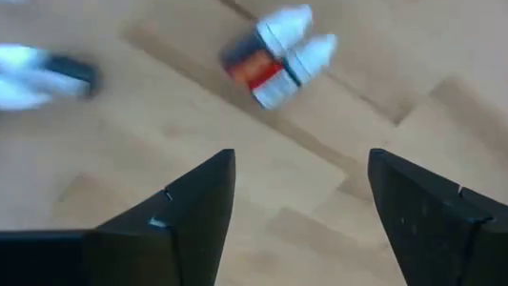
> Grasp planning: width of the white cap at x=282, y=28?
Approximately 0.018 metres
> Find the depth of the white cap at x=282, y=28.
Approximately 0.154 metres
